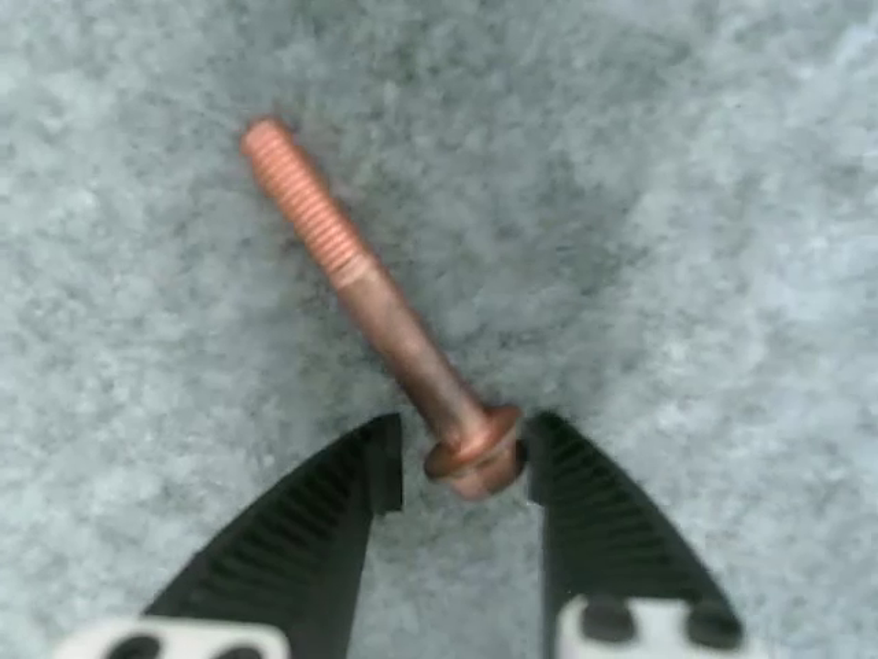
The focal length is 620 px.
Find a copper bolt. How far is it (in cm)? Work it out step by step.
Pixel: (365, 295)
Edges: (302, 150), (500, 489)
Size in pixels = sqrt((500 - 302)^2 + (489 - 150)^2) = 393 px
Physical size ≈ 6.9 cm
Distance from the camera = focal length * physical size / size in pixels = 620 * 6.9 / 393 = 10.9 cm
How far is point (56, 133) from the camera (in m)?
0.109
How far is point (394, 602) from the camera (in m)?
0.136
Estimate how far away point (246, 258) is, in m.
0.115
